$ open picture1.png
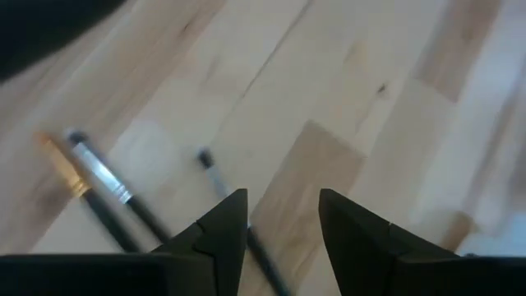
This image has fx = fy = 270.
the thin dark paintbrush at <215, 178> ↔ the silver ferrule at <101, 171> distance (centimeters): 6
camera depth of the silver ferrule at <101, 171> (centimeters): 15
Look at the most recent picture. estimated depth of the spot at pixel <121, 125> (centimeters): 15
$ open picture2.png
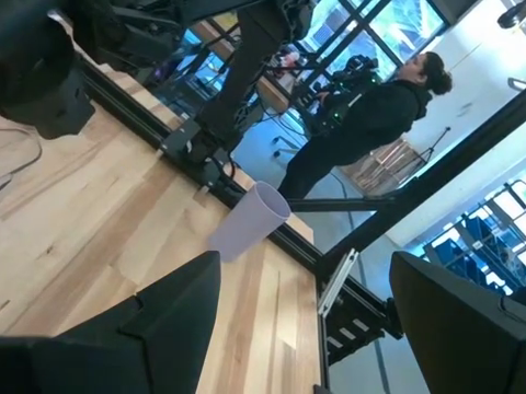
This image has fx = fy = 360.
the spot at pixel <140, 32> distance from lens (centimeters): 20
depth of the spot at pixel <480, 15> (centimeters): 400
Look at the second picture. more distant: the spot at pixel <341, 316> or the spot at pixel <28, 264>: spot at pixel <341, 316>
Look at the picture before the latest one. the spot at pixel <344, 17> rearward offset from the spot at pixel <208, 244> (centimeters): 13
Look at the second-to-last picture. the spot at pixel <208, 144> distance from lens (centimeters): 16
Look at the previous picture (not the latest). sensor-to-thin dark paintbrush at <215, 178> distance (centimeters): 16
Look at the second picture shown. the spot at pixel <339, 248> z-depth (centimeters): 75
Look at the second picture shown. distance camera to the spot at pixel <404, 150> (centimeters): 490
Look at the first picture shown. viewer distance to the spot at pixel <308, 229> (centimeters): 16
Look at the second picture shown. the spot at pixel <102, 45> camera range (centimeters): 19
